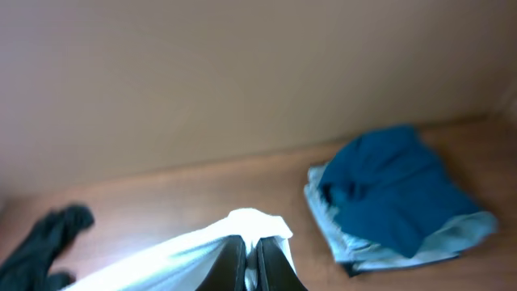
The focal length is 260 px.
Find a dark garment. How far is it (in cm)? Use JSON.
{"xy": [396, 196], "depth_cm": 46.5}
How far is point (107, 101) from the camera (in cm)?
58.2
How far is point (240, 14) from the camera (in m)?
0.432
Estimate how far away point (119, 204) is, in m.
0.782
